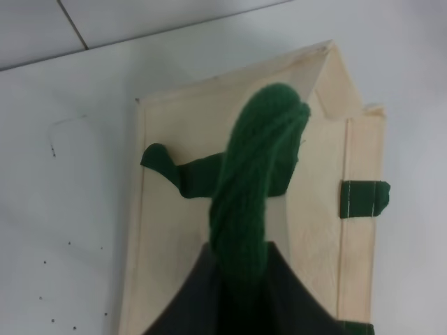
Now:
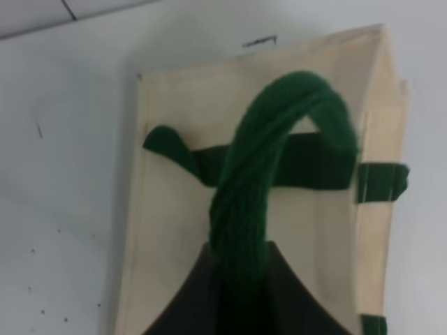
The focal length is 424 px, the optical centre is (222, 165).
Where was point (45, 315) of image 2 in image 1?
[55, 324]
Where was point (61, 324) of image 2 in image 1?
[69, 331]
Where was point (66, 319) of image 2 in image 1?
[74, 328]
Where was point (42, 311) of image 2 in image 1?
[53, 320]
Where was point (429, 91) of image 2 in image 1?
[410, 114]
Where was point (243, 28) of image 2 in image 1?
[240, 58]
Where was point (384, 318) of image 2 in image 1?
[371, 325]
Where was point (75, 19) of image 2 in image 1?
[86, 48]
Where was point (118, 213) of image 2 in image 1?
[125, 226]
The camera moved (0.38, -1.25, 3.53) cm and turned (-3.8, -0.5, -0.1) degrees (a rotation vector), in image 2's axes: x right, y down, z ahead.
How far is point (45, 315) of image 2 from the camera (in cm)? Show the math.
In image 1: (55, 324)
Lens distortion: small
Without the rotation = (55, 324) rotated by (3.8, 0.5, 0.1) degrees = (63, 292)
Shift in y = 292 - 315 = -23 px
Pixels from centre = 292 - 165 = 127 px
Depth = (focal length * move down - pixels from centre * move ahead) / shift = (424 * (-1.25) - 127 * 3.53) / (-23) = (-530 - 448.31) / (-23) = -978.31 / (-23) = 42.5 cm
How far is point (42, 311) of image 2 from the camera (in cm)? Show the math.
In image 1: (53, 320)
Lens distortion: small
Without the rotation = (53, 320) rotated by (3.8, 0.5, 0.1) degrees = (61, 288)
Shift in y = 288 - 311 = -23 px
Pixels from centre = 288 - 165 = 123 px
Depth = (focal length * move down - pixels from centre * move ahead) / shift = (424 * (-1.25) - 123 * 3.53) / (-23) = (-530 - 434.19) / (-23) = -964.19 / (-23) = 41.9 cm
